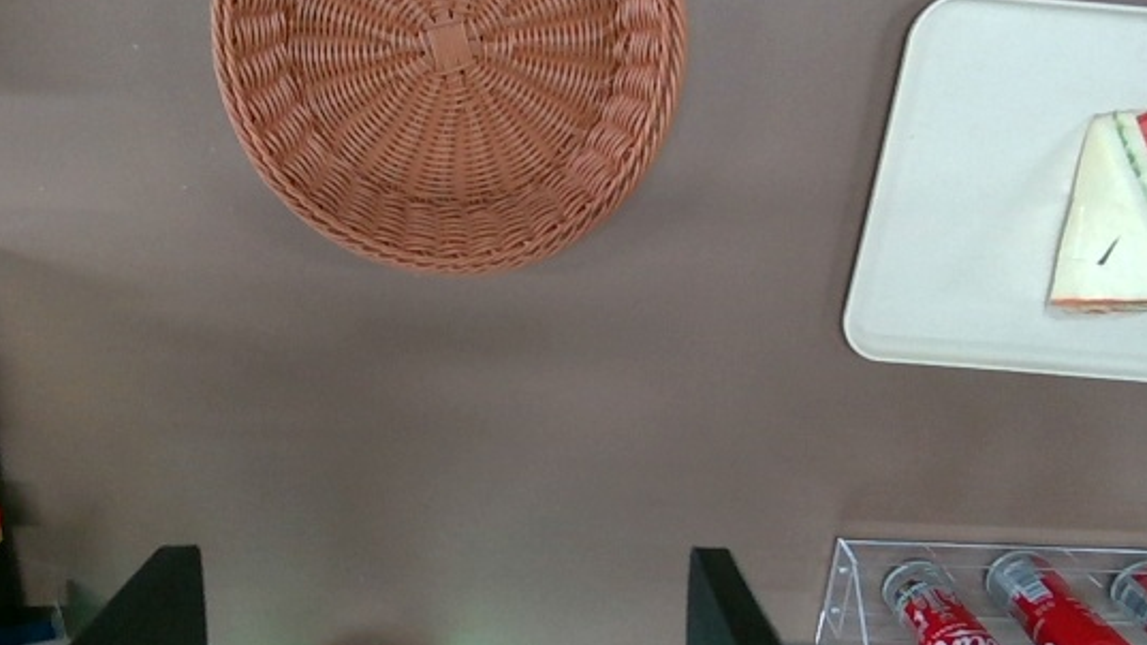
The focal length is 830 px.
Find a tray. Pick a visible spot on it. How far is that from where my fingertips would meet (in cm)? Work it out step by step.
Where the fingertips would meet: pixel (452, 560), depth ≈ 16.3 cm
Tray: pixel (1004, 80), depth ≈ 56.5 cm
Ahead = object depth - fingertip depth = 56.5 - 16.3 = 40.2 cm
Right of the fingertips ≈ 34.9 cm
Down from the fingertips ≈ -20.0 cm
Total distance = √(ahead² + right² + down²) = √(40.2² + 34.9² + (-20.0)²) = 56.9 cm
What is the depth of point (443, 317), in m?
0.629
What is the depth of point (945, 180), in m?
0.588
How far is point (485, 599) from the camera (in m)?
0.716
